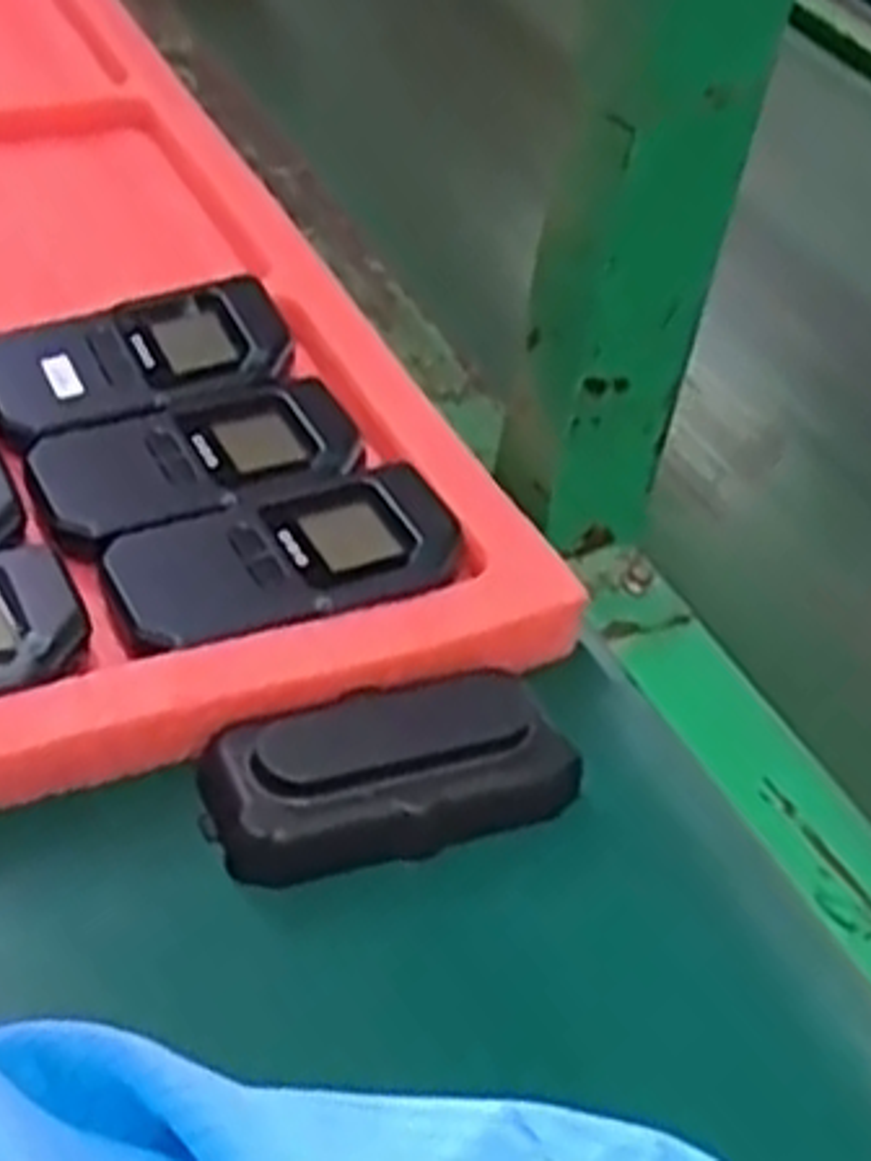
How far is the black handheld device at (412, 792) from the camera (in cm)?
46.0
